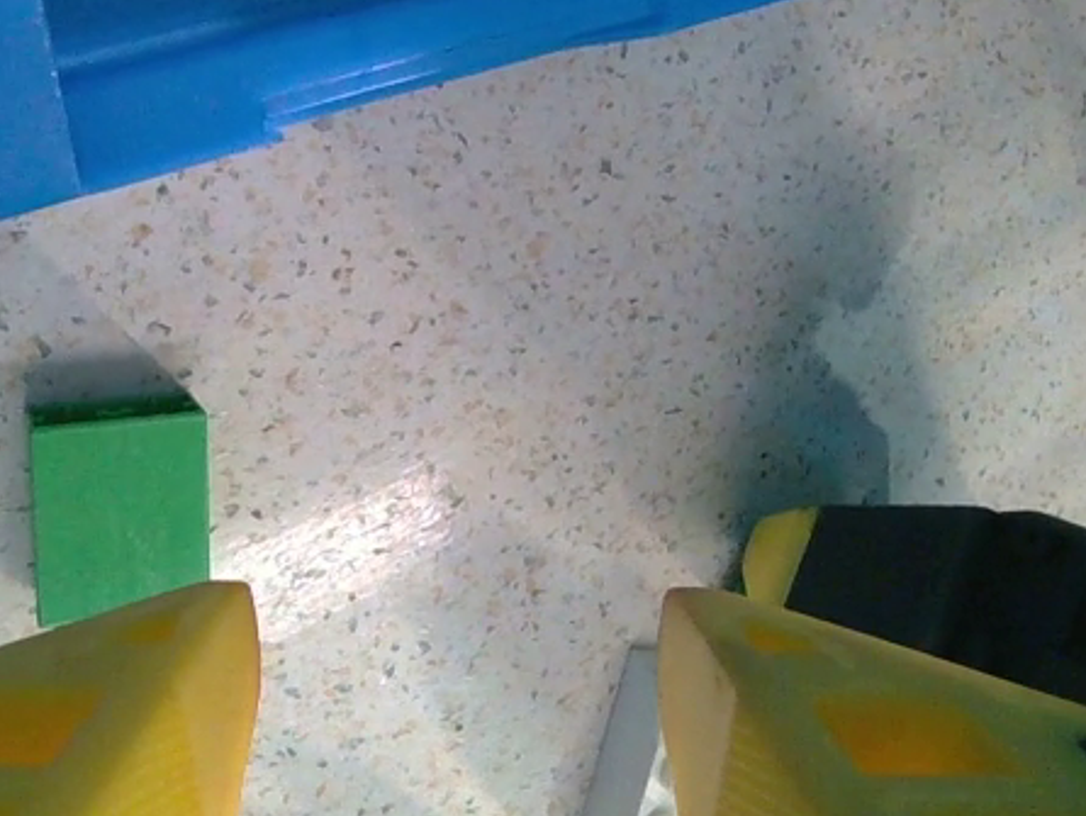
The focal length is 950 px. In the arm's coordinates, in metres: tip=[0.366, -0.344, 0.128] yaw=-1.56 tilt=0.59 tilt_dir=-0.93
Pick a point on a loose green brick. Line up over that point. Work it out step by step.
Loose green brick: pixel (120, 512)
Going straight down, the gripper lands at: (204, 402)
Offset right in the picture ≈ -0.017 m
Offset up in the picture ≈ -0.018 m
Picture right, in the arm's axes = (cos(yaw), sin(yaw)) = (cos(-1.56), sin(-1.56)) = (0.011, -1.000)
Picture up, in the arm's axes = (-sin(yaw), cos(yaw)) = (1.000, 0.011)
Move = offset right × picture right + offset up × picture up = -0.017 × (0.011, -1.000) + (-0.018) × (1.000, 0.011) = (-0.018, 0.017) m
Target = tip + move = (0.366, -0.344) + (-0.018, 0.017) = (0.348, -0.327) m
Length of the move = √((-0.018)² + 0.017²) = 0.025 m
Lined up to begin with (within 0.02 m)? 0.025 ≥ 0.02, so no
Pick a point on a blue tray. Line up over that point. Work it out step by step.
Blue tray: pixel (398, 35)
Going straight down, the gripper lands at: (204, 402)
Offset right in the picture ≈ 0.021 m
Offset up in the picture ≈ 0.065 m
Picture right, in the arm's axes = (cos(yaw), sin(yaw)) = (cos(-1.56), sin(-1.56)) = (0.011, -1.000)
Picture up, in the arm's axes = (-sin(yaw), cos(yaw)) = (1.000, 0.011)
Move = offset right × picture right + offset up × picture up = 0.021 × (0.011, -1.000) + 0.065 × (1.000, 0.011) = (0.065, -0.020) m
Target = tip + move = (0.366, -0.344) + (0.065, -0.020) = (0.431, -0.364) m
Length of the move = √(0.065² + (-0.020)²) = 0.068 m
Lined up to begin with (within 0.02 m)? 0.068 ≥ 0.02, so no
